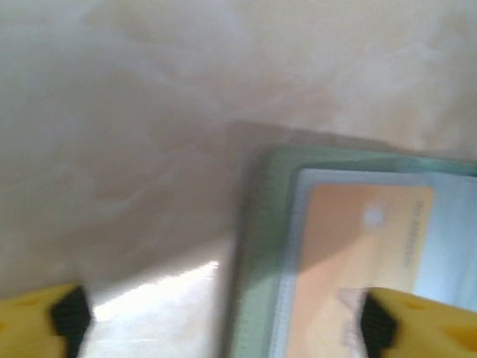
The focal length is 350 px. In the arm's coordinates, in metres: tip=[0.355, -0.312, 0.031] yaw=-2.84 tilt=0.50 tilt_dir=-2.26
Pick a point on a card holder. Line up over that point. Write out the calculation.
Card holder: at (250, 252)
Spot straight below the gripper: (201, 279)
Error right in the image ≈ 0.017 m
Error up in the image ≈ 0.006 m
Image right, in the arm's axes = (cos(yaw), sin(yaw)) = (cos(-2.84), sin(-2.84)) = (-0.955, -0.297)
Image up, in the arm's axes = (-sin(yaw), cos(yaw)) = (0.297, -0.955)
Move = error right × image right + error up × image up = 0.017 × (-0.955, -0.297) + 0.006 × (0.297, -0.955) = (-0.014, -0.011) m
New position = tip + move = (0.355, -0.312) + (-0.014, -0.011) = (0.341, -0.323) m
Length of the move = √((-0.014)² + (-0.011)²) = 0.018 m
Lined up already (within 0.02 m)? 0.018 < 0.02, so yes
